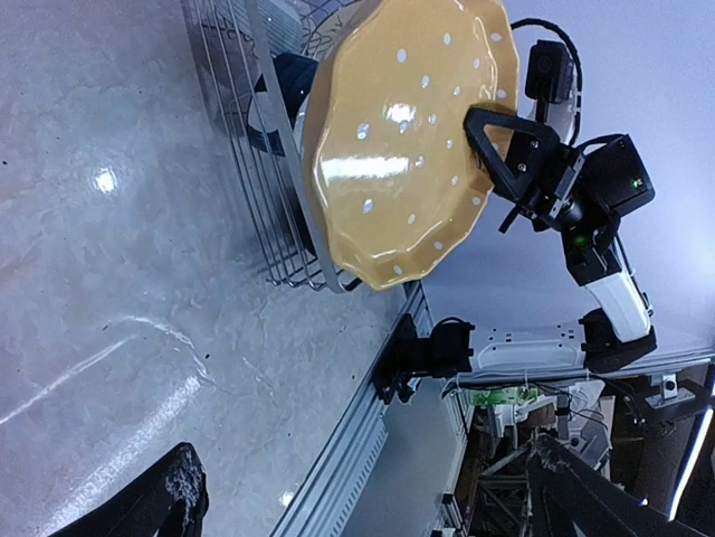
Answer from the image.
- Under 30 centimeters from my fingertips to the plate near (398,187)? (yes/no)
- yes
- Please estimate the fingertips' distance from the rack near (279,232).
- about 40.6 centimeters
